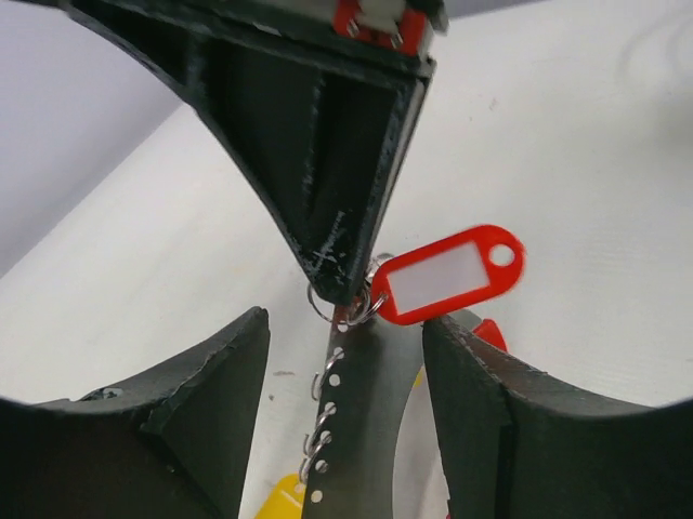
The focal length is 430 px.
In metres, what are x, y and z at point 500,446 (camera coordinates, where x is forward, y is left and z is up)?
(0.073, -0.027, -0.032)

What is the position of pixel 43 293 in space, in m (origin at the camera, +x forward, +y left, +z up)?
(0.449, 0.325, -0.032)

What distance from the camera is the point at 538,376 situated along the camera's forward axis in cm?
8.6

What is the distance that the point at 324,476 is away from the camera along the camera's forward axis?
12.9 centimetres

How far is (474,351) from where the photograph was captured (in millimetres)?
100

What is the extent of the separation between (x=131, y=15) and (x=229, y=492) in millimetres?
129

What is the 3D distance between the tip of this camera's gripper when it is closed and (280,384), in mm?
134

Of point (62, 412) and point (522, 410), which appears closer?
point (62, 412)

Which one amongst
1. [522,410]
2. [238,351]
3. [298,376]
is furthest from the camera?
[298,376]

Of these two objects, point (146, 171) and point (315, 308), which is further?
point (146, 171)

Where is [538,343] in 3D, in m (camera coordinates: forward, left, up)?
(0.221, -0.101, -0.042)

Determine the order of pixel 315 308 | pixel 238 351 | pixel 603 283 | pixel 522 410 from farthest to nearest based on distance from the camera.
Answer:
pixel 315 308 > pixel 603 283 > pixel 238 351 > pixel 522 410

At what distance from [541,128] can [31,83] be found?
0.618 meters

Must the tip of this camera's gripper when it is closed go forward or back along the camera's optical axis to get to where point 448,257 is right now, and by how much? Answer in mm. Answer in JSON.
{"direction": "back", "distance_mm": 27}

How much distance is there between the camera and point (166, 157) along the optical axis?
57.4 cm

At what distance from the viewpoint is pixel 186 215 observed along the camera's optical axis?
446 mm

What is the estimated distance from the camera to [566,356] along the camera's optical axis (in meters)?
0.212

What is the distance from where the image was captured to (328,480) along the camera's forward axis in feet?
0.422

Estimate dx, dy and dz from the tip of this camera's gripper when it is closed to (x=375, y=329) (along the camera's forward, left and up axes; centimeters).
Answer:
(0.3, -1.0, -0.5)

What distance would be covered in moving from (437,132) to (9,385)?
1.435 ft

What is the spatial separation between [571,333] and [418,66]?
17.9 centimetres

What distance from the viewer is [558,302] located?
23.2 centimetres

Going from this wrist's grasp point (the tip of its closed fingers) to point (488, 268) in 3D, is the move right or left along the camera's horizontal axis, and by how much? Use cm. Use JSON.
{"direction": "right", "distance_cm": 3.9}

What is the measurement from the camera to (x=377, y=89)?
0.107m

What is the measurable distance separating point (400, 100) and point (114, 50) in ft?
2.288

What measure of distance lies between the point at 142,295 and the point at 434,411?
330 mm

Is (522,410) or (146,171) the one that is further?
(146,171)
